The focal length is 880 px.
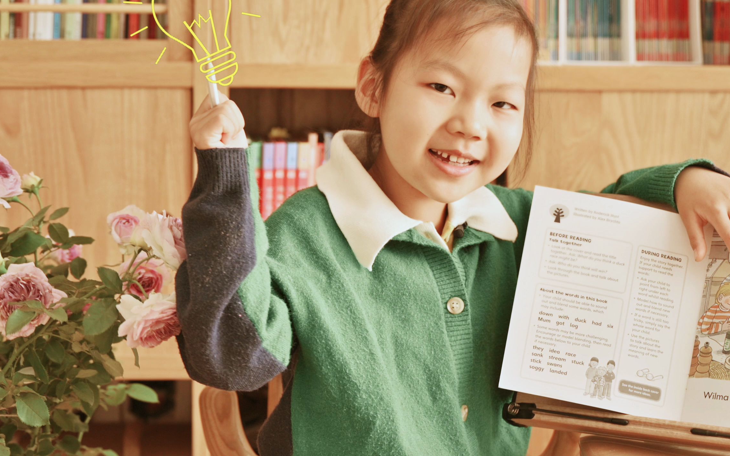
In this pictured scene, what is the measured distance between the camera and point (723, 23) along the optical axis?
1817 millimetres

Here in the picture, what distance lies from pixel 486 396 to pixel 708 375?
233mm

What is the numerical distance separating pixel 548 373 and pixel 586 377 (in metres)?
0.04

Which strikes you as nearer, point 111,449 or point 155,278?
point 155,278

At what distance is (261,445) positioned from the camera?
102 cm

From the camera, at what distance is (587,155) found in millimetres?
1693

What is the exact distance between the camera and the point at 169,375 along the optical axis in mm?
1584

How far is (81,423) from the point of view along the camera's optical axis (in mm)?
1064

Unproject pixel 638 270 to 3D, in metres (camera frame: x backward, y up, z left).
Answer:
(-0.98, -0.05, -0.29)

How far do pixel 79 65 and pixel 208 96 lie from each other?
2.87ft

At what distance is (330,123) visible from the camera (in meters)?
1.93

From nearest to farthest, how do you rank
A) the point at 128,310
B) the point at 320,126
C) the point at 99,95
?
the point at 128,310, the point at 99,95, the point at 320,126

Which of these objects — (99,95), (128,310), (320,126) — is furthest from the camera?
(320,126)

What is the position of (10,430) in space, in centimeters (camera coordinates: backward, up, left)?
(-105, -25, 44)

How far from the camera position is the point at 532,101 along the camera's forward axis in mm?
1107

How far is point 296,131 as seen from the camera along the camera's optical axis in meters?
1.89

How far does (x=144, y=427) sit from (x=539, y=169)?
1009mm

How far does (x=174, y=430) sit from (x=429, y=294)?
1.12 meters

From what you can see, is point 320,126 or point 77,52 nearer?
point 77,52

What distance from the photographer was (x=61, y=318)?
2.93ft

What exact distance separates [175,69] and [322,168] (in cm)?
66

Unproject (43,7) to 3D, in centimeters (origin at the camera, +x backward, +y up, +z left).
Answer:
(-160, 41, 60)

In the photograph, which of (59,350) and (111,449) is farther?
(111,449)
